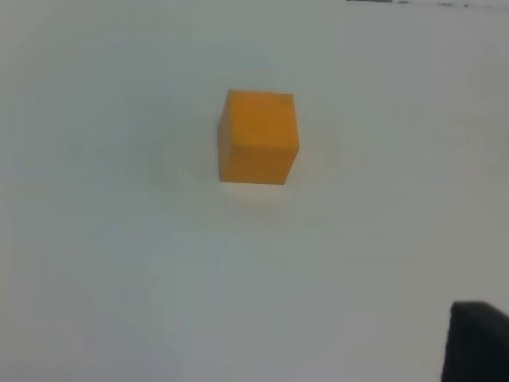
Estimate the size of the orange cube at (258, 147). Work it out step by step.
Actual size ≈ 5.3 cm
Edge pixels: (256, 182), (262, 93)
Apparent size = √((262 − 256)² + (182 − 93)²) = 89 px
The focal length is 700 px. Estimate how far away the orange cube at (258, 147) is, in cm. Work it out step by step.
Depth = focal length × actual size / apparent size = 700 × 5.3 / 89 = 41.7 cm
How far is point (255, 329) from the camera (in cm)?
36.5
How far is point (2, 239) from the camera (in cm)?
37.6
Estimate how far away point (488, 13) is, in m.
0.542
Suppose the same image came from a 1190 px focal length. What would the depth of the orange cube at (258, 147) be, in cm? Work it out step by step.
Depth = focal length × actual size / apparent size = 1190 × 5.3 / 89 = 70.9 cm
